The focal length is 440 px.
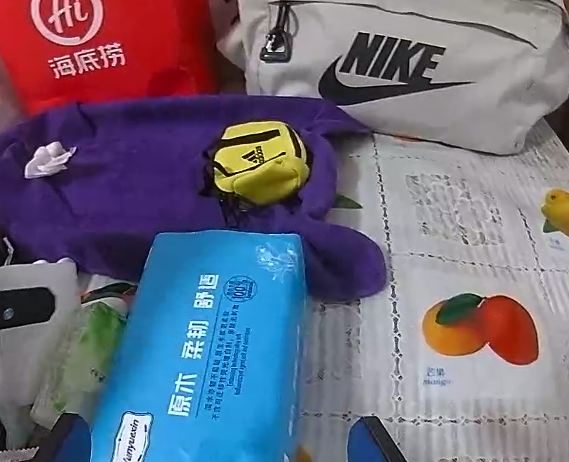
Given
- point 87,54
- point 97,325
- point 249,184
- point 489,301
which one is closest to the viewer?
point 97,325

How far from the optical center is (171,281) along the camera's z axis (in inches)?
8.87

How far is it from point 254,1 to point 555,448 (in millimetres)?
451

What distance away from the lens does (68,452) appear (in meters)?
0.082

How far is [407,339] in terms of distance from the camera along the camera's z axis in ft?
0.837

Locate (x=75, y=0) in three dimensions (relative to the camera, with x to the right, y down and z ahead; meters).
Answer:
(-0.198, -0.247, 0.367)

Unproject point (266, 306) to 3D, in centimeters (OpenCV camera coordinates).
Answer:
(-0.9, 3.6, 20.8)

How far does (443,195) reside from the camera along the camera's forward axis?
0.353 meters

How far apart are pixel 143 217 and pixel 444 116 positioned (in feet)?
0.945

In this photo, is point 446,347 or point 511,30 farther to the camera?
point 511,30

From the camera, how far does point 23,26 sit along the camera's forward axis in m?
0.384

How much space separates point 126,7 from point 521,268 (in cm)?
41.6

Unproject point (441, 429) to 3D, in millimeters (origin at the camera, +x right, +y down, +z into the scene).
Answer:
(90, 104, 213)

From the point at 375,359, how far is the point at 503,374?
0.273 ft

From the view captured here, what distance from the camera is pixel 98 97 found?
1.479ft

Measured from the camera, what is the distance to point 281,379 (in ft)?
0.600

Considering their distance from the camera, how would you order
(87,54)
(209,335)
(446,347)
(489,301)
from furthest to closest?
(87,54), (489,301), (446,347), (209,335)

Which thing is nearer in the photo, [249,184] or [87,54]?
[249,184]

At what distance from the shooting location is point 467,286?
282 millimetres

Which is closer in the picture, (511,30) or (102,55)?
(511,30)

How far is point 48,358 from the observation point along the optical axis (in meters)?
0.229

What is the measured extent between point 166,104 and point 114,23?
10.5 centimetres

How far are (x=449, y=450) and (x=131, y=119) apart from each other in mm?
430
